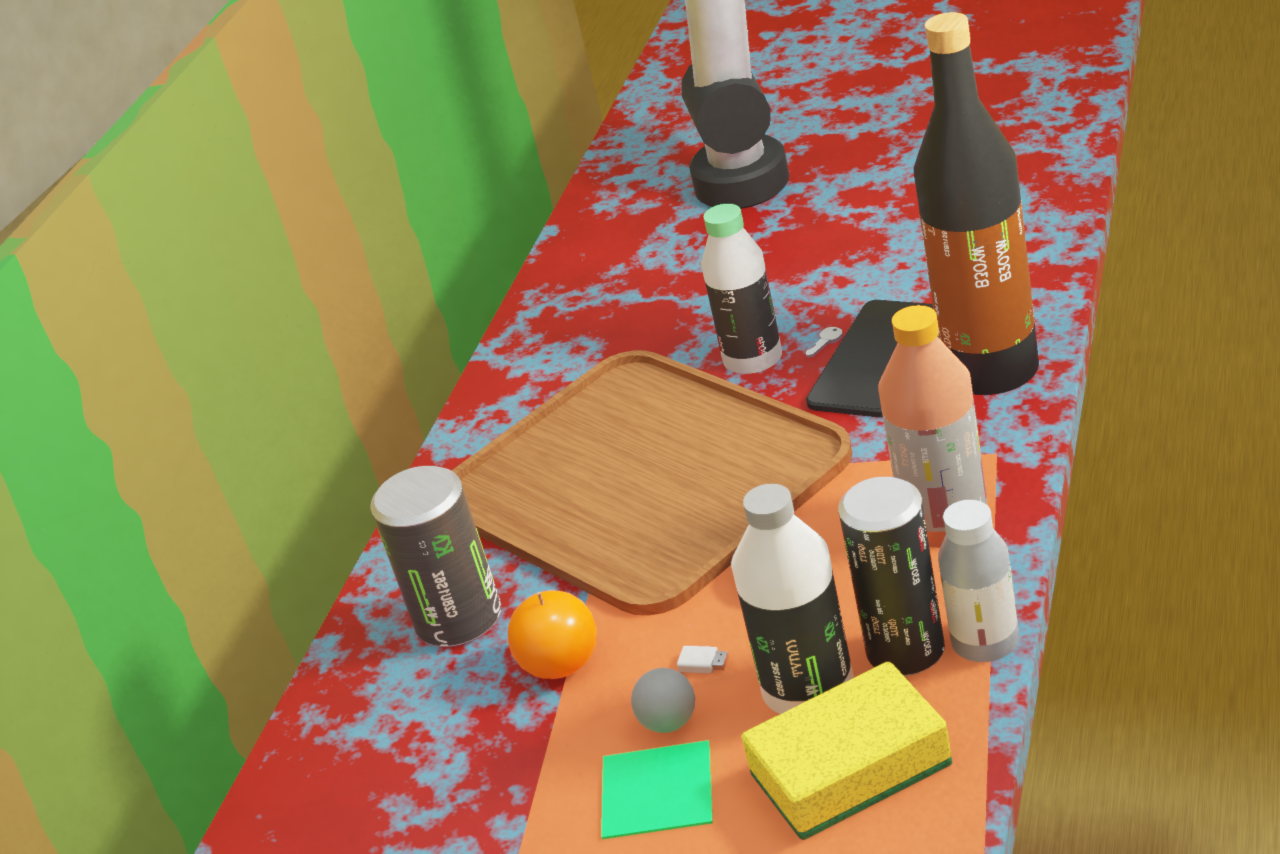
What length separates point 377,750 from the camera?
1.367 meters

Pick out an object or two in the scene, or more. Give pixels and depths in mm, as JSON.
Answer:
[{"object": "key", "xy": [825, 339], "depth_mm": 1652}, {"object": "bottle", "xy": [930, 419], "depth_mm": 1348}]

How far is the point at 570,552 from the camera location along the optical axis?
149.4cm

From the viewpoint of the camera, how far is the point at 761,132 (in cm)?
182.6

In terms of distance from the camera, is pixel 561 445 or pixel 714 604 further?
pixel 561 445

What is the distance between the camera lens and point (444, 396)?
2064 millimetres

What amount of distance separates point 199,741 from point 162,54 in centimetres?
300.9

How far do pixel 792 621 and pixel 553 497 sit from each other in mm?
346

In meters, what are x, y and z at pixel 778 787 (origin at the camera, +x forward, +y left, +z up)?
(1.217, -0.085, -0.221)

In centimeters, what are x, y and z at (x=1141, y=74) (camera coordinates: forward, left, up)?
(347.2, -87.8, 61.7)

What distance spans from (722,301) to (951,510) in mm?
387

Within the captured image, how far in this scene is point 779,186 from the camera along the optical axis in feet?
6.114

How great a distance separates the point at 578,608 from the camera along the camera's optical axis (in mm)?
1368

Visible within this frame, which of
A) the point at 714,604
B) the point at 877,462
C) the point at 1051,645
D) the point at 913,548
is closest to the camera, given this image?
the point at 913,548

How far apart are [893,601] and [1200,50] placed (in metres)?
2.495

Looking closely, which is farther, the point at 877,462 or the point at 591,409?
the point at 591,409

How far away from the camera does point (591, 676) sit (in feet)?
4.535

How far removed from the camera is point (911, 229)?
1.770 metres
